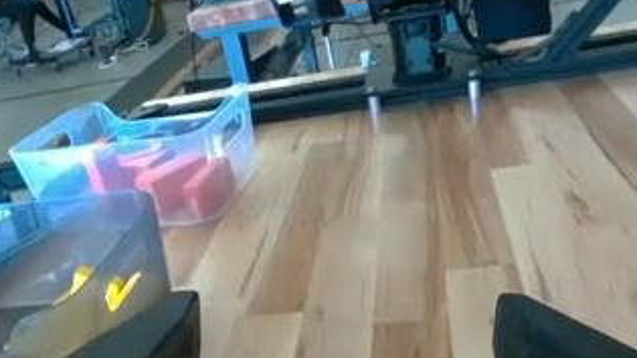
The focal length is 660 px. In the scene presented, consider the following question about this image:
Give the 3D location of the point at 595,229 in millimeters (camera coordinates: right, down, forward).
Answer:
(176, 33, 420)

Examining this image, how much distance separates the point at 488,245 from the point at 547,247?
0.118 feet

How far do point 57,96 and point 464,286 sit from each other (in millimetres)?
4347

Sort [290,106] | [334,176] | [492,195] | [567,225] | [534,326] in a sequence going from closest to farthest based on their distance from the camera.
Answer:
[534,326] → [567,225] → [492,195] → [334,176] → [290,106]

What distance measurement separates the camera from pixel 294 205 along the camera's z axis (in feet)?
1.77

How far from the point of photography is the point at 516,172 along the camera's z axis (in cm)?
51.5

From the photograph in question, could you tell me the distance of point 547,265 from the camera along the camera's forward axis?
1.294 feet

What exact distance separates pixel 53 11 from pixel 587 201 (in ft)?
16.01

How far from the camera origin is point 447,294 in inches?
15.26

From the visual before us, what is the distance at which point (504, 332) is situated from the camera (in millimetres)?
103

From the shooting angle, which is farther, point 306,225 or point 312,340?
point 306,225

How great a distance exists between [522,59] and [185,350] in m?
0.67

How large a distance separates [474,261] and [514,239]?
36 millimetres

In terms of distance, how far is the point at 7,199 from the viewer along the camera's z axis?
651 mm

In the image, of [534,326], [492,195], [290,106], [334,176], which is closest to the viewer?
[534,326]

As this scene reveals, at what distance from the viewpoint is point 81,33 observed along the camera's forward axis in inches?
185.20

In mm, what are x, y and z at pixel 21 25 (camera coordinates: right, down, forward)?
(-2089, -1076, 4579)

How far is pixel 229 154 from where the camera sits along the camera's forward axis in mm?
574

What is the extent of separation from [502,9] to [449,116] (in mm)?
130

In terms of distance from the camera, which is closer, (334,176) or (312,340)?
(312,340)

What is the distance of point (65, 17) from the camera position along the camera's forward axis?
15.094 feet

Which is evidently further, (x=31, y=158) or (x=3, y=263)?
(x=31, y=158)

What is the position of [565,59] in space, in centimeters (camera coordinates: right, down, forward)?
(25.5, -12.3, 69.2)
